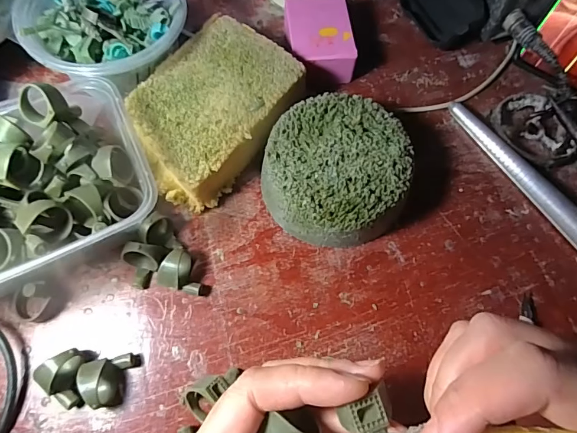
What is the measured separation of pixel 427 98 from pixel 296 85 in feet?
0.406

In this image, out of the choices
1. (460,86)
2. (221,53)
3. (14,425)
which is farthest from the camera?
(460,86)

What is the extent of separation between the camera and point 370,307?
0.277m

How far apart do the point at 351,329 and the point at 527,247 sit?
0.486 feet

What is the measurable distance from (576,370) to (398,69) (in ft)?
0.946

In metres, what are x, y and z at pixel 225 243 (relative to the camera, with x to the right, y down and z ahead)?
(-0.045, 0.019, 0.292)

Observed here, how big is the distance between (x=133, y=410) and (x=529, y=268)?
285 mm

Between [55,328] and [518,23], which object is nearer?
[55,328]

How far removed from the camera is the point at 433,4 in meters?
0.362

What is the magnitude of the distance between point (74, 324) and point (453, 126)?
32.1 centimetres

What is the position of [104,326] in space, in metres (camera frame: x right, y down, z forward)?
(-0.120, 0.071, 0.270)

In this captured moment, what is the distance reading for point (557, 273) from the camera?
28.8 centimetres

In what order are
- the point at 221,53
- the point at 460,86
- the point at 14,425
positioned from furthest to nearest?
the point at 460,86
the point at 221,53
the point at 14,425

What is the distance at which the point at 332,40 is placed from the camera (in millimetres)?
318

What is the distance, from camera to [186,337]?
269 millimetres

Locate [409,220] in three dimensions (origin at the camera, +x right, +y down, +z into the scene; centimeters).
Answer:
(9.2, 0.2, 30.1)

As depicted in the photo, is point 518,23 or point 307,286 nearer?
point 307,286

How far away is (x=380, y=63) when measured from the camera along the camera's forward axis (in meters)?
0.354

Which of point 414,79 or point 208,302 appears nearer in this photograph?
point 208,302

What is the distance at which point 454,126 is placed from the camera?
0.332 m

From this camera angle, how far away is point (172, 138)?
27.6 cm

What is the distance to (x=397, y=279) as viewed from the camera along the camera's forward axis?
284 millimetres

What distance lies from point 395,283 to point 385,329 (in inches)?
1.29
